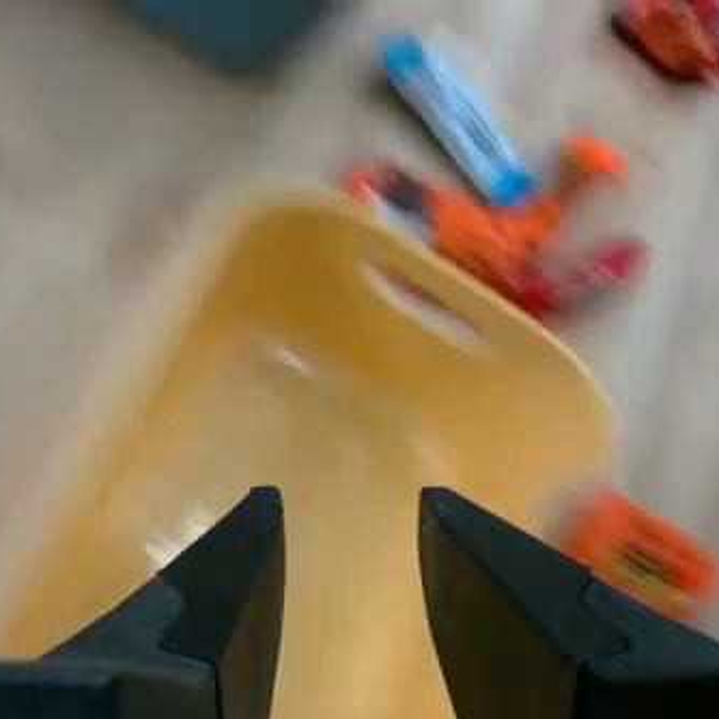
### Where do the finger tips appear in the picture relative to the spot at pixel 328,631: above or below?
Above

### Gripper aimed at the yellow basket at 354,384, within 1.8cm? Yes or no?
No

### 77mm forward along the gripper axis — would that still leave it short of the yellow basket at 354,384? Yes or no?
Yes

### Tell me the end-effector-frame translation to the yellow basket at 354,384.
Right 1.5cm; down 3.6cm; forward 16.5cm

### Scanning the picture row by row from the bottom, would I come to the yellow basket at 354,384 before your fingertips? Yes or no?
No

